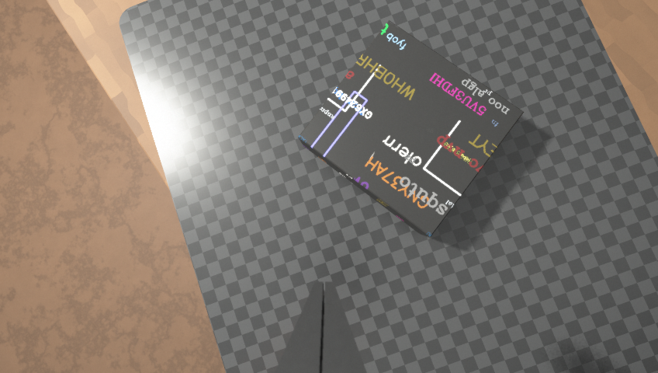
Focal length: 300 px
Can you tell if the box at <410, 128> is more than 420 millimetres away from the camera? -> no
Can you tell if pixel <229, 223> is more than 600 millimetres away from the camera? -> no
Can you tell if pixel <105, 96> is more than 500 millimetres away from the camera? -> yes
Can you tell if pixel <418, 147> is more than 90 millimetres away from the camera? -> yes
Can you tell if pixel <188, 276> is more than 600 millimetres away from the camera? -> yes
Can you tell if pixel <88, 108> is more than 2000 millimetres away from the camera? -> no
